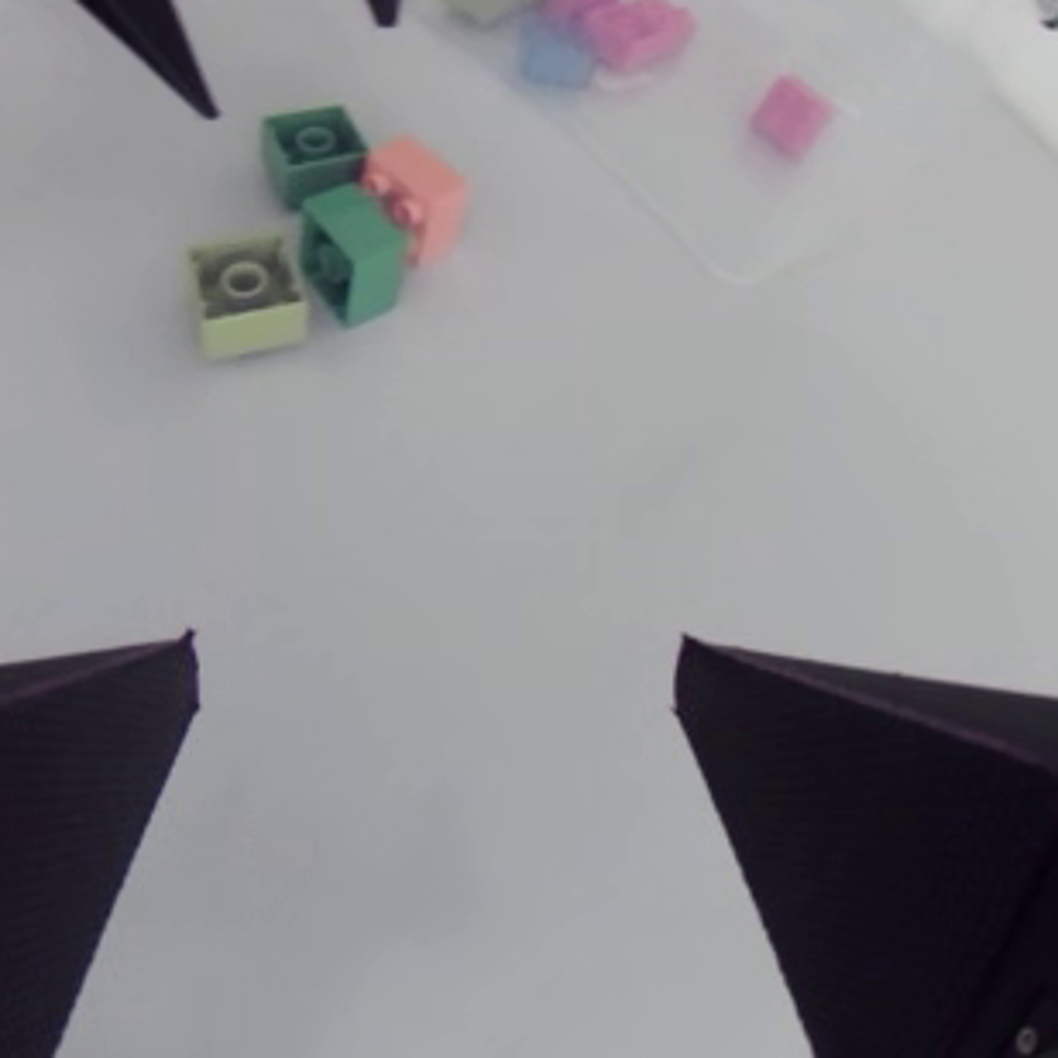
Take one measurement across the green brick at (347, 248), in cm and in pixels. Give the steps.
Physical span ≈ 4.2 cm
Edges: (310, 203), (393, 304)
Span in the image = √((393 - 310)² + (304 - 203)²) = 131 px
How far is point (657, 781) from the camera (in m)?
0.196
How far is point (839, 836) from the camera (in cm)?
6.2
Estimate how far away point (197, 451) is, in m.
0.218
